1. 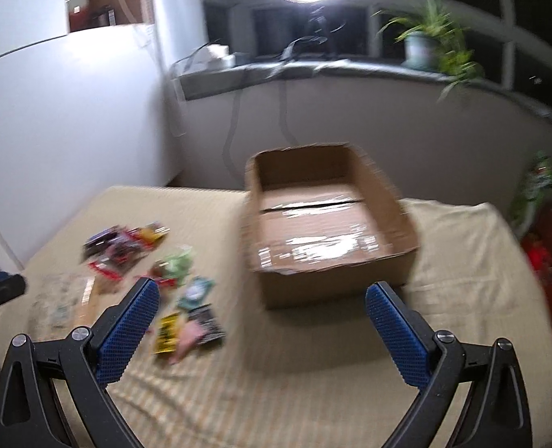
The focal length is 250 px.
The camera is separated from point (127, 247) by 30.2 cm.
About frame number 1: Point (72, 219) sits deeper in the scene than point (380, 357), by 21.6 cm.
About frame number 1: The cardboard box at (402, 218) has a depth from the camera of 25.6 cm.
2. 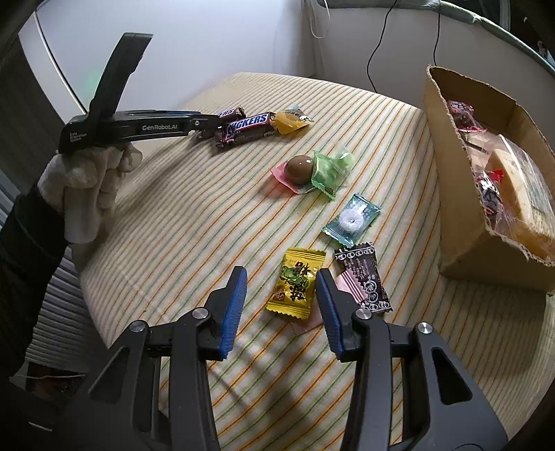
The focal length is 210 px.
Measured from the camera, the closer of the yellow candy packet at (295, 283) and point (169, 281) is the yellow candy packet at (295, 283).
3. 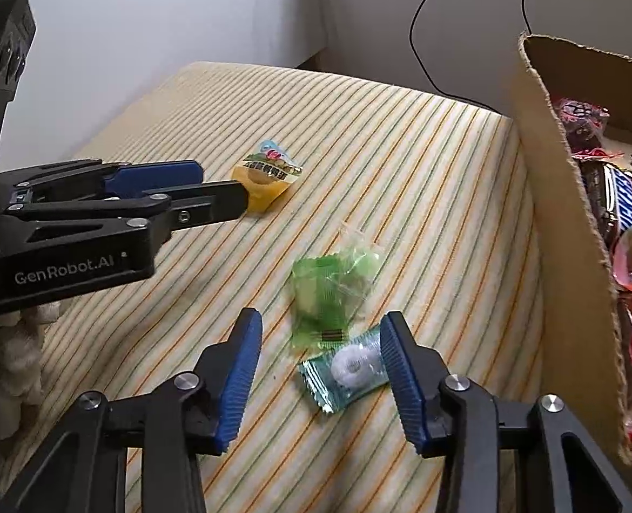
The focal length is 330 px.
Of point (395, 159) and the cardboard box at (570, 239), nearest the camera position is the cardboard box at (570, 239).
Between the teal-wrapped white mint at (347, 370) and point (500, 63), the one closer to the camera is the teal-wrapped white mint at (347, 370).
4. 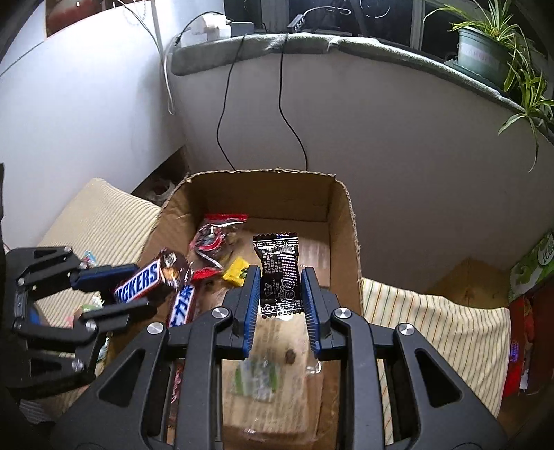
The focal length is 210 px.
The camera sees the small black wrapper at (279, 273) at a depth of 12.0 cm.
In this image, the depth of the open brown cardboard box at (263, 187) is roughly 22.0 cm.
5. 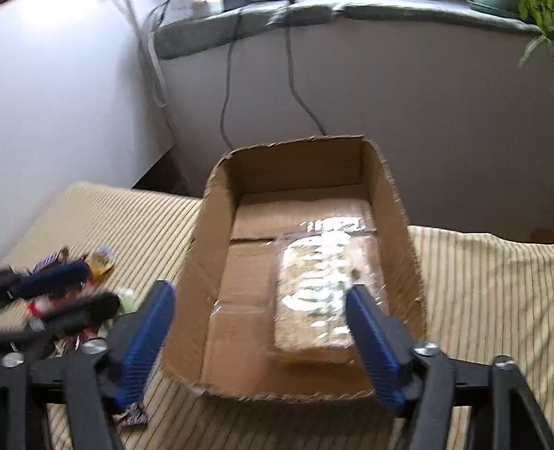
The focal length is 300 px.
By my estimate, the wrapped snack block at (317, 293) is 21.8 cm from the camera.
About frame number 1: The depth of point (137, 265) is 30.7 cm.
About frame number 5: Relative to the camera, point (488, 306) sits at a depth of 20.6 cm.
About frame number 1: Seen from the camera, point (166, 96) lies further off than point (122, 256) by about 35.7 cm.
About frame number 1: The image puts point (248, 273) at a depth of 29.1 cm.
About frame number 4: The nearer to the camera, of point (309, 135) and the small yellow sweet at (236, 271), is the small yellow sweet at (236, 271).
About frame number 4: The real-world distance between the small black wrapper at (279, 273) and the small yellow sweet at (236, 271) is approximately 8.8 cm.
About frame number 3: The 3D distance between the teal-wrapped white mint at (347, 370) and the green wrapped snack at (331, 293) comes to 3.5 cm.
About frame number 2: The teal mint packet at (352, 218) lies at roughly 14.7 cm from the camera.
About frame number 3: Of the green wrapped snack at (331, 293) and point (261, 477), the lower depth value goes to point (261, 477).
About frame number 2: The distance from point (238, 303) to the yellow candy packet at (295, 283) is 4.0 cm.
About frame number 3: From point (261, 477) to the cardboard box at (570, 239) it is 15.3 cm.
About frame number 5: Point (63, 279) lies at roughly 15.9 cm from the camera.
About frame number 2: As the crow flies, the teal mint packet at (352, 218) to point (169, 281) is 14.9 cm.
